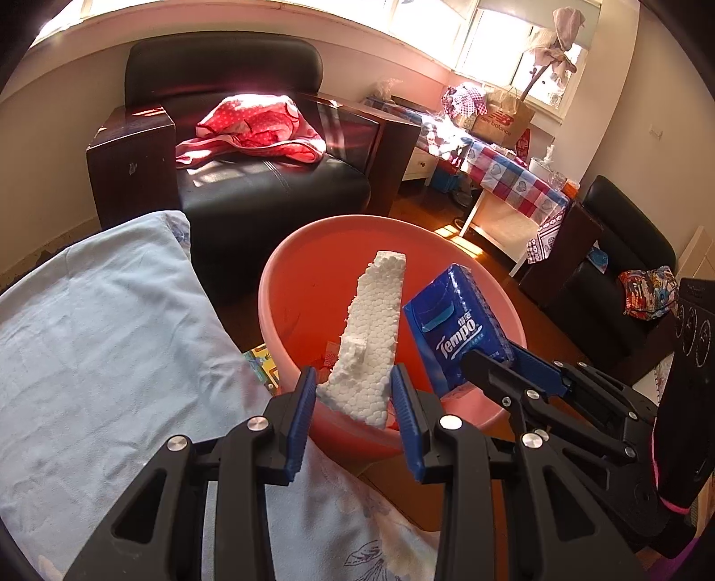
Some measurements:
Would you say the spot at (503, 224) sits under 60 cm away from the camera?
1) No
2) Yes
1)
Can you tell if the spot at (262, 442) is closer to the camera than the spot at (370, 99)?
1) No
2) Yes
2)
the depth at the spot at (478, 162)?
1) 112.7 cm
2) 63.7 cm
1)
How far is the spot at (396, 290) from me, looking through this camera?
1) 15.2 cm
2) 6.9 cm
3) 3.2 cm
1)
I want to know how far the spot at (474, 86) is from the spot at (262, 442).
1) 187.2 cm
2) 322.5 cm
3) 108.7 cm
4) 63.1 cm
1)
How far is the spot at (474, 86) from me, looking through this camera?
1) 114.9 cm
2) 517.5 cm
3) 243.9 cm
1)
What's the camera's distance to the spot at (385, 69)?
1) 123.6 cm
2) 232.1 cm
1)
